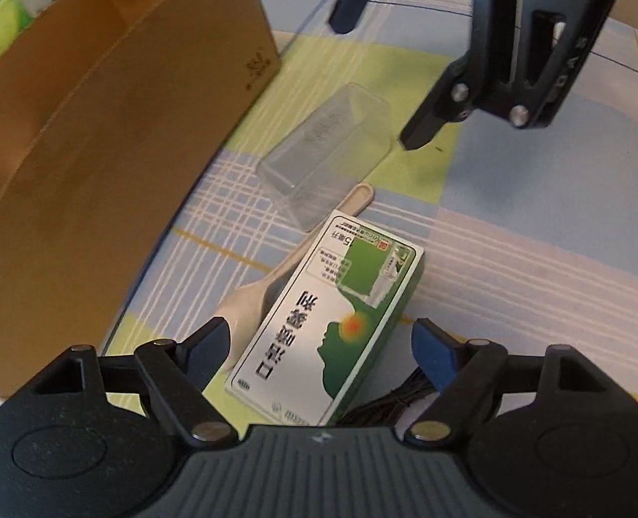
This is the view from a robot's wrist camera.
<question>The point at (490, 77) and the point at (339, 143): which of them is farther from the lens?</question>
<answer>the point at (339, 143)</answer>
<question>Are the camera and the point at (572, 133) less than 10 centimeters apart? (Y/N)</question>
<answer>N</answer>
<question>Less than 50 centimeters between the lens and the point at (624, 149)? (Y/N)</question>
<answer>Y</answer>
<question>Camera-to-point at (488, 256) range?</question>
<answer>20.6 centimeters</answer>
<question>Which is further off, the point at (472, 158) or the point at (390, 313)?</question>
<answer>the point at (472, 158)</answer>
